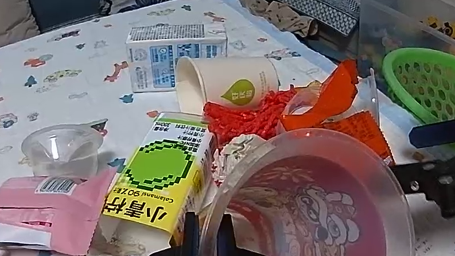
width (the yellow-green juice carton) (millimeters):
57
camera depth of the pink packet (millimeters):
203
